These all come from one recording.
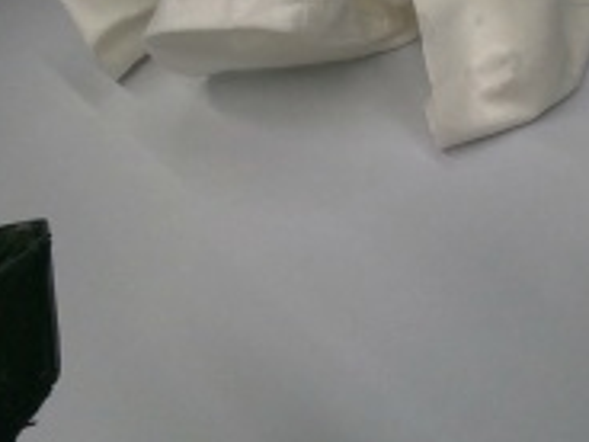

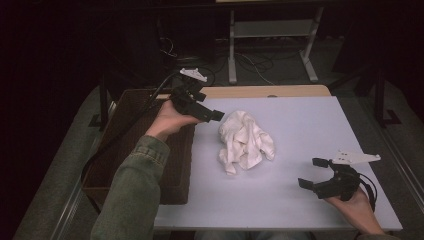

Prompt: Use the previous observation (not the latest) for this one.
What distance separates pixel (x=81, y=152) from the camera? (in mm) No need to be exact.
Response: 253 mm.

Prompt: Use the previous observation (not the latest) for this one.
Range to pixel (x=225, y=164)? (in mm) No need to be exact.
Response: 232 mm.

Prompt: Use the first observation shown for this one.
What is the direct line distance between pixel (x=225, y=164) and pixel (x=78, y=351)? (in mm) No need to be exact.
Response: 74 mm.

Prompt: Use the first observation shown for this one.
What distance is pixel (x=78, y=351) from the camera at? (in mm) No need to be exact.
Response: 200 mm.

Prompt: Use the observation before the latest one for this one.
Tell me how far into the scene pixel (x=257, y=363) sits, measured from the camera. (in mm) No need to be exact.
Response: 183 mm.

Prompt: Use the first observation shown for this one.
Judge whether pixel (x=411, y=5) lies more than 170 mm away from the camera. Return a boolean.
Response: True

